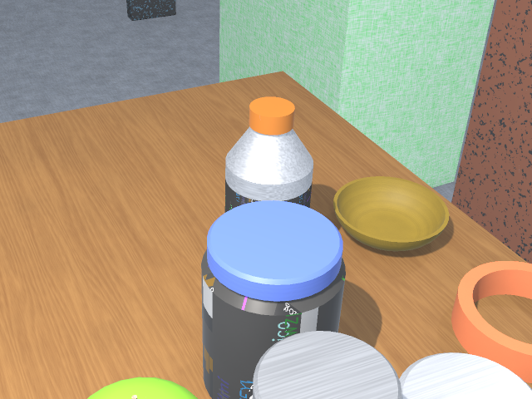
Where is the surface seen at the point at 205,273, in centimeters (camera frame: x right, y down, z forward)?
(-3.3, 4.1, 38.6)

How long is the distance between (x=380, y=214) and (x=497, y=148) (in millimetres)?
508

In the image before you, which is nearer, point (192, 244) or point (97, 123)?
point (192, 244)

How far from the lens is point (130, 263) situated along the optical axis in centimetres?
53.8

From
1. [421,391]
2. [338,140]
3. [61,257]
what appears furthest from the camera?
[338,140]

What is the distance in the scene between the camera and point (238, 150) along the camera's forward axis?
47.5cm

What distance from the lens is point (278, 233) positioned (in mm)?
388

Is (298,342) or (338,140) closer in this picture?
(298,342)

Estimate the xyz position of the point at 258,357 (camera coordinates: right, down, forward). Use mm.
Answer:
(-4, 86, 381)

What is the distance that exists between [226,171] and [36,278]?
0.544 ft

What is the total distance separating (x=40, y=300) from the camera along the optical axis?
19.68 inches

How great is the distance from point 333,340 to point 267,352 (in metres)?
0.034

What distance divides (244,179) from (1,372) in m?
0.197

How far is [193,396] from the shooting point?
35.4 cm

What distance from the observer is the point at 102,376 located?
445 millimetres

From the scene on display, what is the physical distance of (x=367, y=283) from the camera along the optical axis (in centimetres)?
52.8

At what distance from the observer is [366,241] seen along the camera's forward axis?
542mm
